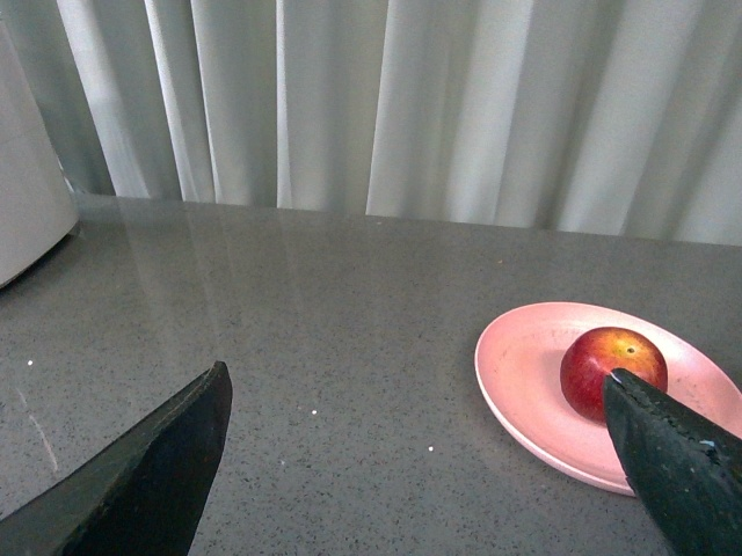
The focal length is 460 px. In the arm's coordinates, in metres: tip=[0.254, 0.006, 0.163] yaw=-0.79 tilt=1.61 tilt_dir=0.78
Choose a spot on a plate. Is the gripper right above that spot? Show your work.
Plate: pixel (522, 346)
Spot straight below the gripper: below the image
Gap right in the image ≈ 0.154 m
Gap up in the image ≈ 0.308 m
Image right, in the arm's axes = (cos(yaw), sin(yaw)) = (cos(-0.79), sin(-0.79)) = (0.704, -0.710)
Image up, in the arm's axes = (-sin(yaw), cos(yaw)) = (0.710, 0.704)
Move = gap right × image right + gap up × image up = 0.154 × (0.704, -0.710) + 0.308 × (0.710, 0.704) = (0.327, 0.107) m
New position = tip + move = (0.254, 0.006) + (0.327, 0.107) = (0.581, 0.113) m
Length of the move = √(0.327² + 0.107²) = 0.344 m
Lined up (within 0.02 m)? 0.344 ≥ 0.02, so no
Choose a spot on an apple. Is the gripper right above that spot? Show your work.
Apple: pixel (606, 348)
Spot straight below the gripper: below the image
Gap right in the image ≈ 0.188 m
Gap up in the image ≈ 0.224 m
Image right, in the arm's axes = (cos(yaw), sin(yaw)) = (cos(-0.79), sin(-0.79)) = (0.704, -0.710)
Image up, in the arm's axes = (-sin(yaw), cos(yaw)) = (0.710, 0.704)
Move = gap right × image right + gap up × image up = 0.188 × (0.704, -0.710) + 0.224 × (0.710, 0.704) = (0.291, 0.024) m
New position = tip + move = (0.254, 0.006) + (0.291, 0.024) = (0.545, 0.030) m
Length of the move = √(0.291² + 0.024²) = 0.292 m
Lined up (within 0.02 m)? 0.292 ≥ 0.02, so no
